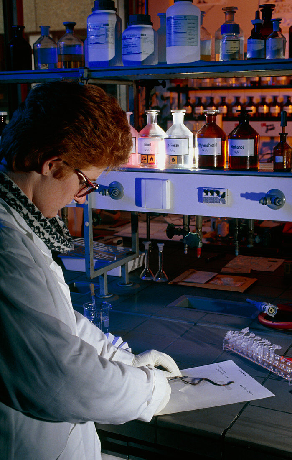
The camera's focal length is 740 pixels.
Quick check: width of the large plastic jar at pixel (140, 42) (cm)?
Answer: Roughly 10 centimetres.
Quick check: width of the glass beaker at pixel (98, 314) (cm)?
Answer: Roughly 7 centimetres.
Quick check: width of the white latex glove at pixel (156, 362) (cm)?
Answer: Roughly 11 centimetres.
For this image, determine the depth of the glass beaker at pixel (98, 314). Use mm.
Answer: Roughly 2014 millimetres.
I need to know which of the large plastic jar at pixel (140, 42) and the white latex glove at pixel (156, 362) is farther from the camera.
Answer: The large plastic jar.
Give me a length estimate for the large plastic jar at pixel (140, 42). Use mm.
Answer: Roughly 138 millimetres.
